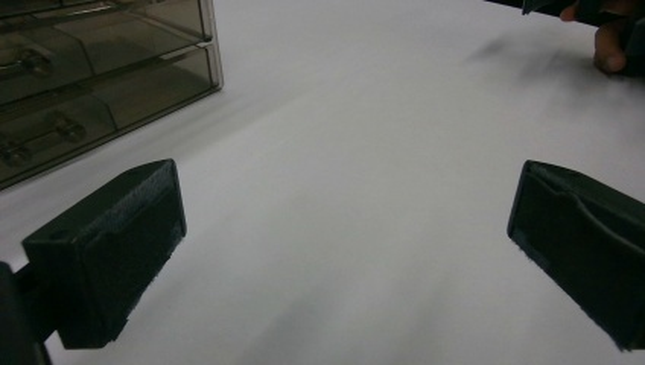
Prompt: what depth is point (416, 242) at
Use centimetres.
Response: 15.2 centimetres

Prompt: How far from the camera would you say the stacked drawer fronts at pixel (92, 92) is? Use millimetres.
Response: 170 millimetres

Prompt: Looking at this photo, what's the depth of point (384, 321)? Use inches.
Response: 4.8 inches

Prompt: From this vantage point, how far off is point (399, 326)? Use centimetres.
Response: 12.2 centimetres

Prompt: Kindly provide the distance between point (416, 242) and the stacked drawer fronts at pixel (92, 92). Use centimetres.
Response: 18.1 centimetres

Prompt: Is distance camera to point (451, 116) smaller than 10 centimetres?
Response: no

